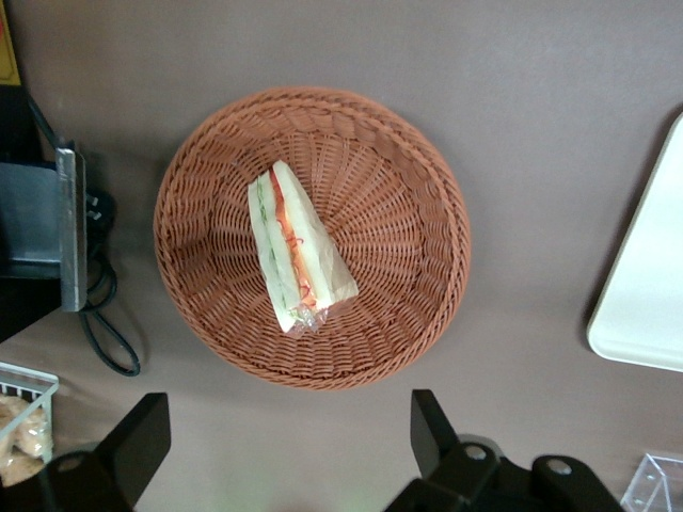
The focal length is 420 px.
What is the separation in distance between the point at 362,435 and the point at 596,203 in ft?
1.227

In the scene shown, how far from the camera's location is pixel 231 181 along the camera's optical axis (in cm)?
40.3

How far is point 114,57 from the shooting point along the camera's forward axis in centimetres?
38.5

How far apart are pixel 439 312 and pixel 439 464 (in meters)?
0.286

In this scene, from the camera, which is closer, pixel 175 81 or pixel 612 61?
pixel 612 61

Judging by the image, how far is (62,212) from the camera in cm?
35.7

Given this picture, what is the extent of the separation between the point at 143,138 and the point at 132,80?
0.053 m

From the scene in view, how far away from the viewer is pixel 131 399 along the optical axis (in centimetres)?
53.4

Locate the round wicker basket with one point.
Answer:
[417, 180]

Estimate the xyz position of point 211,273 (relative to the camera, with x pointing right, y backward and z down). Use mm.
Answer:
(-140, -436, 13)

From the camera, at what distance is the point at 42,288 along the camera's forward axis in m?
0.420

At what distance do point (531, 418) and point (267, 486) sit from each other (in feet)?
1.183

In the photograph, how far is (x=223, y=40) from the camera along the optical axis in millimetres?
371

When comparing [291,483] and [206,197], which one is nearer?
[206,197]

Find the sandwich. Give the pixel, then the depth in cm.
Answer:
(298, 250), 33.3 cm

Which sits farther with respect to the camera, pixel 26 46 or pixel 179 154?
pixel 26 46

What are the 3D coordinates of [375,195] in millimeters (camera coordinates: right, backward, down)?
(29, -391, -62)

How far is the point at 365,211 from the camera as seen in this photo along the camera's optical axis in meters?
0.397

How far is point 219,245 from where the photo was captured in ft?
1.407
